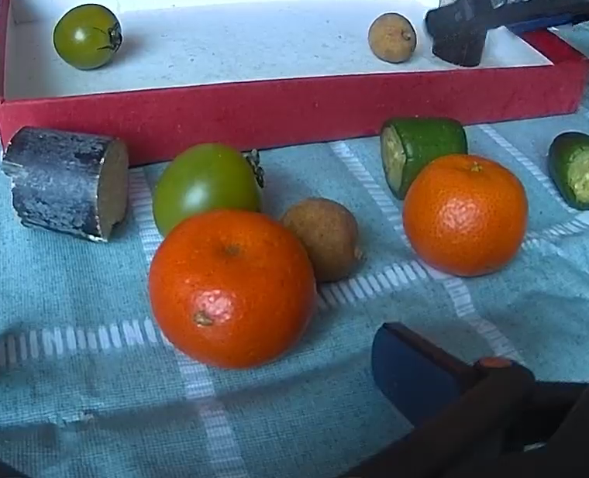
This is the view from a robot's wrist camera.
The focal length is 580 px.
the point at (253,379)/the point at (191,468) farther from lens - The point at (253,379)
nearest to cam (the point at (552,323)|the point at (210,367)) - The point at (210,367)
the point at (249,273) or the point at (539,283) in front - The point at (249,273)
point-to-point distance the point at (249,273)–the point at (552,323) - 10.9 centimeters
the point at (120,331) depth estimate - 15.9 centimeters
